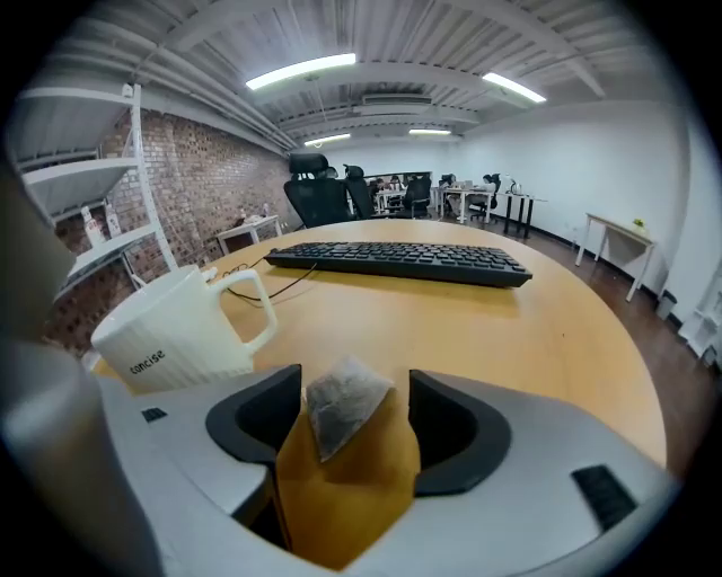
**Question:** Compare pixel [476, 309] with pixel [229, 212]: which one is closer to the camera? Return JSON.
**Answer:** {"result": "pixel [476, 309]"}

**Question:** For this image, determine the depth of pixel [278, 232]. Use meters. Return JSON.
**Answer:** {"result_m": 2.51}

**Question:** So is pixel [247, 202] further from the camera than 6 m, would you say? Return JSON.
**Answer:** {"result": false}

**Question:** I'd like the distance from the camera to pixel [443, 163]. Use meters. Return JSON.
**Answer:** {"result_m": 4.14}

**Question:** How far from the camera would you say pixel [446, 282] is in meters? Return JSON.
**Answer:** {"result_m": 0.21}

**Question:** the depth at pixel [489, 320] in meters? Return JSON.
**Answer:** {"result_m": 0.14}

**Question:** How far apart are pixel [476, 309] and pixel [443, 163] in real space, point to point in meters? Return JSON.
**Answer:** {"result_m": 5.92}

